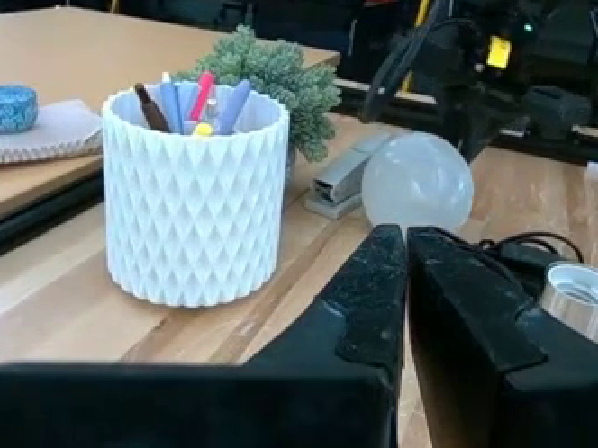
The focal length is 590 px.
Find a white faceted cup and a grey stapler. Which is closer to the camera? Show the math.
White faceted cup: pixel (193, 188), depth ~ 33.7 cm
Grey stapler: pixel (334, 198), depth ~ 51.2 cm
Compare the depths: 33.7 < 51.2
Closer: white faceted cup
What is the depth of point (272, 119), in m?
0.399
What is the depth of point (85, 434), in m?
0.035
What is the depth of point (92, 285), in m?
0.393
